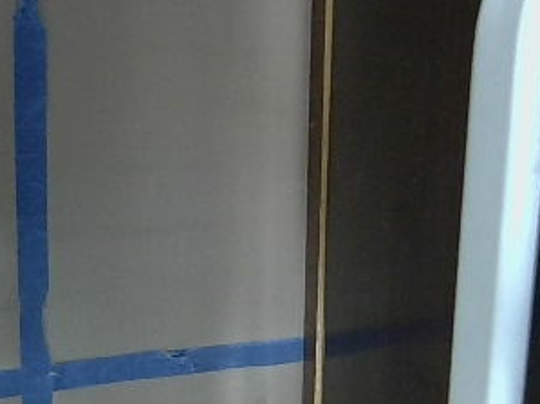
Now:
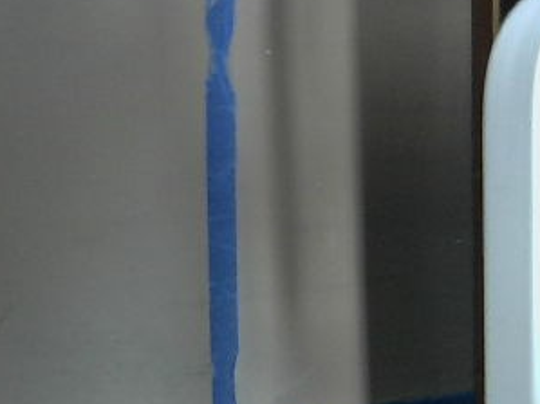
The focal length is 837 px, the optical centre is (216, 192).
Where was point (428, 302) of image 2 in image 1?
[257, 250]
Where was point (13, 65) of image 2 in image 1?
out of view
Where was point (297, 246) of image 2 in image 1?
[113, 188]
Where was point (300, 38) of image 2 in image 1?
out of view
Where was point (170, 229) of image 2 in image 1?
out of view
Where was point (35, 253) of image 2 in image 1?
out of view
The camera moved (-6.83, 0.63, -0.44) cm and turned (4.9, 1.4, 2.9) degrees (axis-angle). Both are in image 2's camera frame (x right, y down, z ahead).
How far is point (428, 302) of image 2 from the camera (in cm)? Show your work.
Match in image 1: (257, 250)
Lens distortion: small
With the camera's turn undone = (257, 250) rotated by (-4.9, -1.4, -2.9) degrees = (242, 321)
Shift in x = 242 - 428 = -186 px
Pixels from centre = 242 - 216 = 26 px
Depth = (focal length · move right - pixels from centre · move ahead) / shift = (837 · (-6.83) - 26 · (-0.44)) / (-186) = (-5716.71 - (-11.44)) / (-186) = -5705.27 / (-186) = 30.7 cm
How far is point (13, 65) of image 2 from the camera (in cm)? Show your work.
Match in image 1: out of view, so can't triangulate
Depth by eye ≈ 24.7 cm
